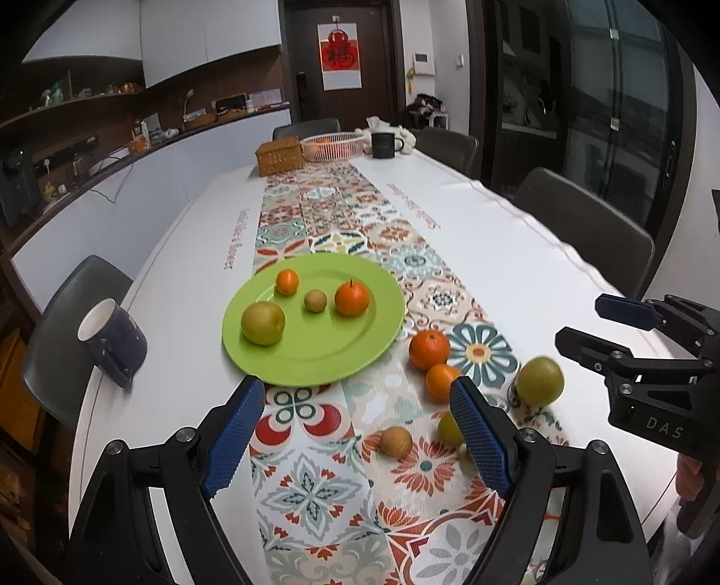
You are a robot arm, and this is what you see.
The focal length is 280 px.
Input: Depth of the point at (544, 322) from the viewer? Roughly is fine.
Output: Looks like 30cm.
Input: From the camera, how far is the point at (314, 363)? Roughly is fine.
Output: The depth is 27cm.
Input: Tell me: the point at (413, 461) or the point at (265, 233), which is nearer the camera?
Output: That's the point at (413, 461).
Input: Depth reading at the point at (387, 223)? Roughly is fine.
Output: Somewhere near 50cm.
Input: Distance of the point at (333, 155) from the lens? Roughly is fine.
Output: 91cm, roughly.
